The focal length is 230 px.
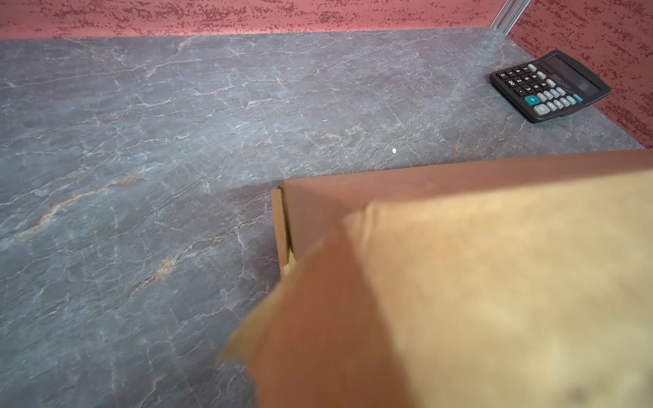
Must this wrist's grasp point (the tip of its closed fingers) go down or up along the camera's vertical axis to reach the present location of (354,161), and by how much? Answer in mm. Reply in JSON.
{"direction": "up", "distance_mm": 98}

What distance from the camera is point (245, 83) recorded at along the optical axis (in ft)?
1.058

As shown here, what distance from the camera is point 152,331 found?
0.170m

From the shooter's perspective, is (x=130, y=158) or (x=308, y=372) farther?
(x=130, y=158)

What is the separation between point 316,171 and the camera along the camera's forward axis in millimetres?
264

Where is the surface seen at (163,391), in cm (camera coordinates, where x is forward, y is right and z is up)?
(15.4, -10.8, -11.9)

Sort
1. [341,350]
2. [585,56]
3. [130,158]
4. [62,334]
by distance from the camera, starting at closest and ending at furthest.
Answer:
1. [341,350]
2. [62,334]
3. [130,158]
4. [585,56]

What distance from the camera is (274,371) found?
85 millimetres

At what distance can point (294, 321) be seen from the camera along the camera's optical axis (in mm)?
92

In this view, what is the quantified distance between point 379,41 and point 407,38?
68 mm

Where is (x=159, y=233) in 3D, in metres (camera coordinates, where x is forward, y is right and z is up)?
(0.205, -0.147, -0.026)

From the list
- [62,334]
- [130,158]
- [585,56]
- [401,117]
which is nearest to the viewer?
[62,334]

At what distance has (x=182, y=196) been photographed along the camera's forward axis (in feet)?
0.740

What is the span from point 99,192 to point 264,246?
0.163 m

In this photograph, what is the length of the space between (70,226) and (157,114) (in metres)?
0.142

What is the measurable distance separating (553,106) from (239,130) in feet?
1.596

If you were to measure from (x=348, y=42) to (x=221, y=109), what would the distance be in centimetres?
27.0

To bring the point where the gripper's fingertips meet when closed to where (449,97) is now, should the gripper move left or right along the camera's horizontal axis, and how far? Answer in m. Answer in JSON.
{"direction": "right", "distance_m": 0.207}

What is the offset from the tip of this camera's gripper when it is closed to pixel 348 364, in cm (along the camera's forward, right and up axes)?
(-3.1, 0.7, 0.9)

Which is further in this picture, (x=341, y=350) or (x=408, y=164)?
(x=408, y=164)

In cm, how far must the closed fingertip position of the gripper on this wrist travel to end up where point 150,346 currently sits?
15.0

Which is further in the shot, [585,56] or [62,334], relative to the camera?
[585,56]

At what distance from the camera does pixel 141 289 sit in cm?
18.2

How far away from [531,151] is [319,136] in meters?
0.316

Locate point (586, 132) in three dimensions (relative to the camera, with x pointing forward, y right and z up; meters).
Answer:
(0.384, 0.440, 0.109)

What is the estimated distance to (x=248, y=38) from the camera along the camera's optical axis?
377 mm

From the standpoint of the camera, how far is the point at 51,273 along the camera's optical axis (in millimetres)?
178
